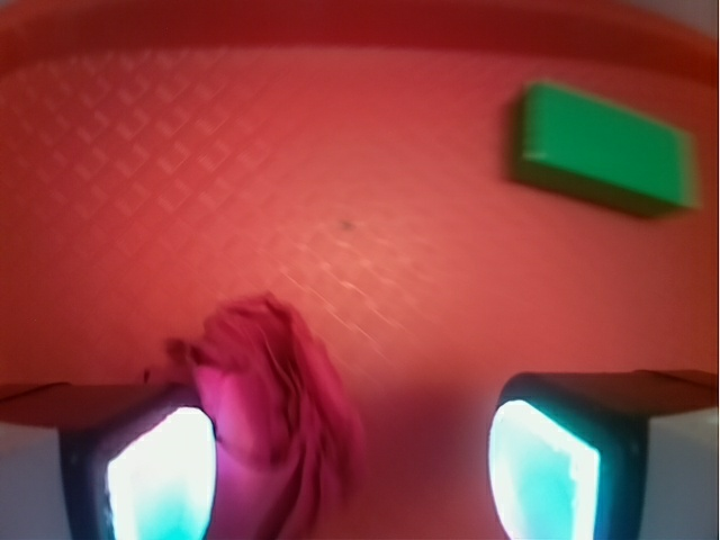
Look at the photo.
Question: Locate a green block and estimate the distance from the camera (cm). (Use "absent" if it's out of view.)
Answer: column 601, row 145, 12.8 cm

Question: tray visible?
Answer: Yep.

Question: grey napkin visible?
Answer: Nope.

